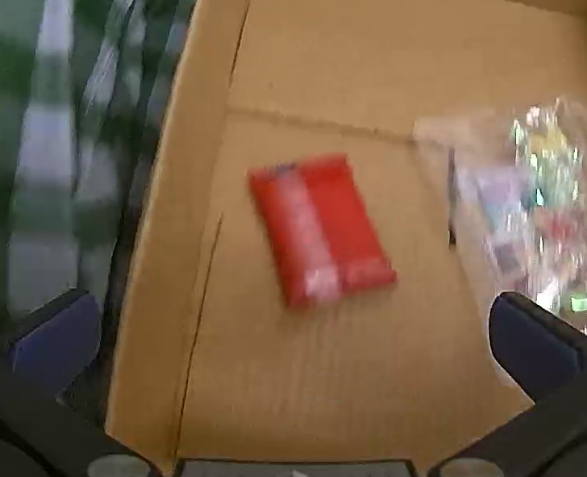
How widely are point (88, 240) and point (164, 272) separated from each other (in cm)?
6.3

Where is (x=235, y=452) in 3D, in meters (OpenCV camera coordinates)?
(-0.028, 0.103, 0.275)

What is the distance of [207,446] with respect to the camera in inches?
10.79

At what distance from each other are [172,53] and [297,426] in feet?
0.832

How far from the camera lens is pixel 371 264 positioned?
30.8cm

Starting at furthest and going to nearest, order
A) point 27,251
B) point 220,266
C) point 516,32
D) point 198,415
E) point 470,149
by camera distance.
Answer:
point 516,32 > point 470,149 > point 220,266 > point 198,415 > point 27,251

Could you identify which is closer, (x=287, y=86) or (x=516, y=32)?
(x=287, y=86)

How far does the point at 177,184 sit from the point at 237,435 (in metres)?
0.124

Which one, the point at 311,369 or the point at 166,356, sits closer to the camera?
the point at 166,356

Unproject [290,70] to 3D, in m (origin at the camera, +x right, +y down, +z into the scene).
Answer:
(-0.002, -0.102, 0.357)

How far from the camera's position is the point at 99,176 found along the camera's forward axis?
299 mm

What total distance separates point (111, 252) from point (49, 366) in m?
0.187

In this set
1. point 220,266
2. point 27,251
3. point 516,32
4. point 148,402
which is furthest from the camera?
point 516,32

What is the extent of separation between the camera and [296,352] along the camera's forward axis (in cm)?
29.5

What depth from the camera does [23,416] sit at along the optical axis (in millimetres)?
72

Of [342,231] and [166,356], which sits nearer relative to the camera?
[166,356]

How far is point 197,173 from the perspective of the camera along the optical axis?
0.909 feet

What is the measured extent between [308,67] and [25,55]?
17.7cm

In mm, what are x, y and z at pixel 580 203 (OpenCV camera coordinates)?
(170, -16, 327)

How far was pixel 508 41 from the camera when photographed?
1.251 feet

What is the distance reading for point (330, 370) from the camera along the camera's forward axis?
293mm

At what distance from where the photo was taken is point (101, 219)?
291 mm

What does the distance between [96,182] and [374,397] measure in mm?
176
